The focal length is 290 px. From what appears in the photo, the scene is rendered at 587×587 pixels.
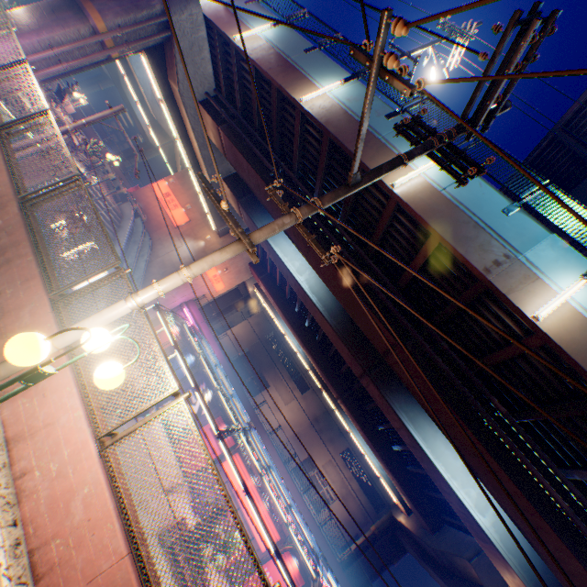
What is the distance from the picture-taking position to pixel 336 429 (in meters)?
43.6

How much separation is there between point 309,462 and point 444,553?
83.3 ft

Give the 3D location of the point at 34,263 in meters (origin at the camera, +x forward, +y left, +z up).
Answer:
(5.10, 4.50, 0.52)

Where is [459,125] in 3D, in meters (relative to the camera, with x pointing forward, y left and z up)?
(5.42, -3.06, 3.11)

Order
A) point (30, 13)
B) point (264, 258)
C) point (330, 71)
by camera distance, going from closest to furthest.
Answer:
1. point (330, 71)
2. point (30, 13)
3. point (264, 258)

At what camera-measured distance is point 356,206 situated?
1109 cm

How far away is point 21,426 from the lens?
3.99 metres

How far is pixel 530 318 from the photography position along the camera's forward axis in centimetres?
698

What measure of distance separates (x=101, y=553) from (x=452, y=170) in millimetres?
7468

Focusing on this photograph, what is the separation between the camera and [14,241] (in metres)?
5.31

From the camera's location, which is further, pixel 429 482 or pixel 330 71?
pixel 429 482

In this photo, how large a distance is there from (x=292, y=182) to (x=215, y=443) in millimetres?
21645

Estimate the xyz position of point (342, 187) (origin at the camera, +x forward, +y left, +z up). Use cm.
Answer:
(480, -80, 173)

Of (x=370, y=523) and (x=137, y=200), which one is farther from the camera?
(x=370, y=523)

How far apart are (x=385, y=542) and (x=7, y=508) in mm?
35570

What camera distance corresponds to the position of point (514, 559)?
11914mm

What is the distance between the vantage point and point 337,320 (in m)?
16.4

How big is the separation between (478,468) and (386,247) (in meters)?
8.12

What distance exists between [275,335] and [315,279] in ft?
111

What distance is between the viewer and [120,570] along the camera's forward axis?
333 cm

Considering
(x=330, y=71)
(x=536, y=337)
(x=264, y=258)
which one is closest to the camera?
(x=536, y=337)

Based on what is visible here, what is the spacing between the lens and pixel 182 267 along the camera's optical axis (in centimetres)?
426

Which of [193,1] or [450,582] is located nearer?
[193,1]
